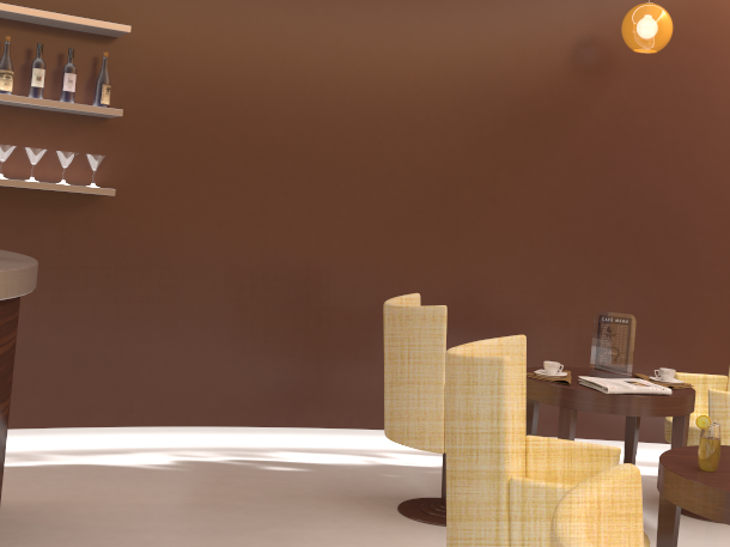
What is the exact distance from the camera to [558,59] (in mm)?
6580

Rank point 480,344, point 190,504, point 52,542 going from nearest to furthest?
point 480,344 < point 52,542 < point 190,504

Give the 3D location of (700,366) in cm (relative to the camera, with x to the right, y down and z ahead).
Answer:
(217, 61, 678)

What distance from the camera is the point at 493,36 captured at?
6513 millimetres

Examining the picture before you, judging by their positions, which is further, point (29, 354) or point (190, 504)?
point (29, 354)

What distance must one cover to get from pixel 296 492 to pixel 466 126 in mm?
2502

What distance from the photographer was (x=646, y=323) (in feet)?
22.1

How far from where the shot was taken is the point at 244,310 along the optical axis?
6.27 metres

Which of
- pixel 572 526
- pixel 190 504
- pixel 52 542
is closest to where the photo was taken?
pixel 572 526

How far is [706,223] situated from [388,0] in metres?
2.49

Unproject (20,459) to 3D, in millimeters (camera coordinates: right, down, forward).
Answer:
(-1741, 936, 5607)

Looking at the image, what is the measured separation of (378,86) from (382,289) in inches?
48.4

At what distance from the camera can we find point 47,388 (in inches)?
231

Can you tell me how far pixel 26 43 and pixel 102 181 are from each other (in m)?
0.82

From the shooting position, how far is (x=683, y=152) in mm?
6695

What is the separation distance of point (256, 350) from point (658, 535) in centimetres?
322

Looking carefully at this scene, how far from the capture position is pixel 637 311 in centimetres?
673

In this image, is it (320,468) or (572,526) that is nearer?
(572,526)

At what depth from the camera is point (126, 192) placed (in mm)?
5961

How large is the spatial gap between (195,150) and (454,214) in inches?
63.6

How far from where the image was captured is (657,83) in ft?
21.8

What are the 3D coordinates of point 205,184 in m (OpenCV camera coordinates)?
(-0.91, -0.51, 6.13)

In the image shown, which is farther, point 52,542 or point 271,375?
point 271,375
